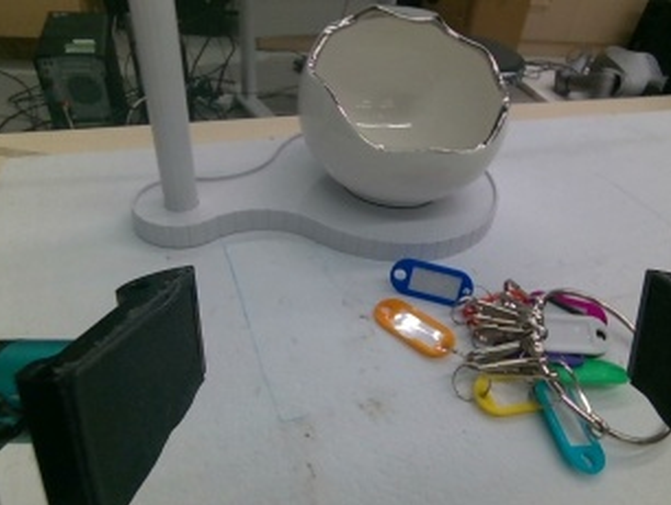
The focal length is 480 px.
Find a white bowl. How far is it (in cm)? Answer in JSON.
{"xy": [402, 97], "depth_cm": 35.4}
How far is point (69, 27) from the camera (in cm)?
137.1
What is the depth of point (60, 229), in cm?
28.6
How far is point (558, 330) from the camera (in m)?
0.25
